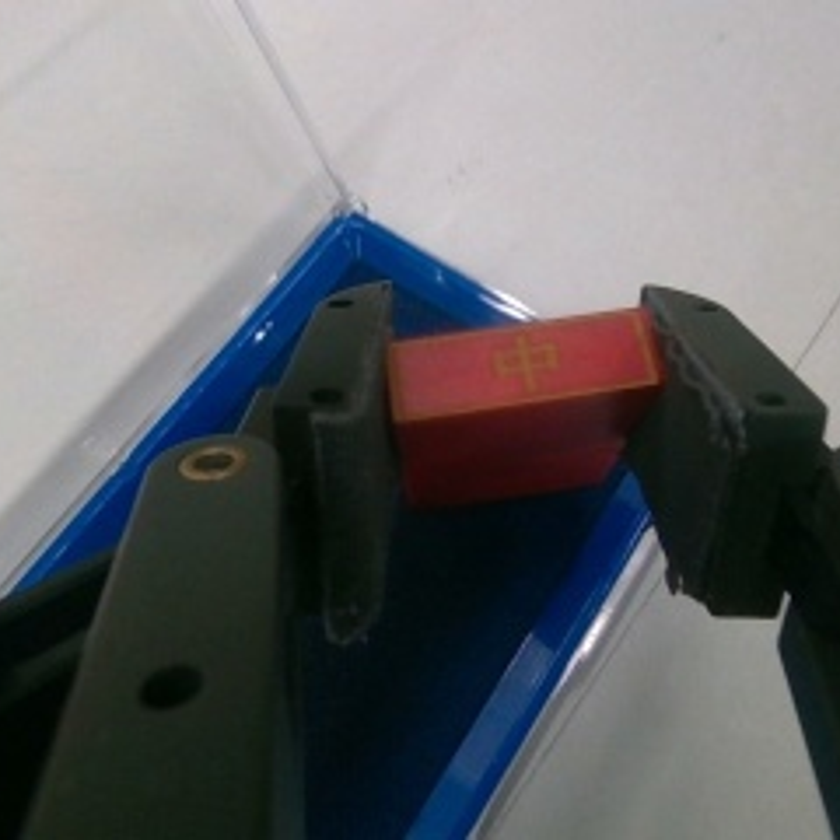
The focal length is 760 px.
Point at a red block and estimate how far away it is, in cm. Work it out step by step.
Position in the image: (519, 400)
Opposite edges: (398, 427), (661, 389)
Span in the image = √((661 - 398)² + (427 - 389)²) = 266 px
Actual span ≈ 3.5 cm
Distance = focal length × actual span / span in the image = 760 × 3.5 / 266 = 10.0 cm
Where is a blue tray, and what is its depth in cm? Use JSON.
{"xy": [421, 698], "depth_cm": 12.1}
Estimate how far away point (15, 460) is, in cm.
14.9
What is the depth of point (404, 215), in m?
0.172
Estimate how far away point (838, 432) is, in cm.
15.4
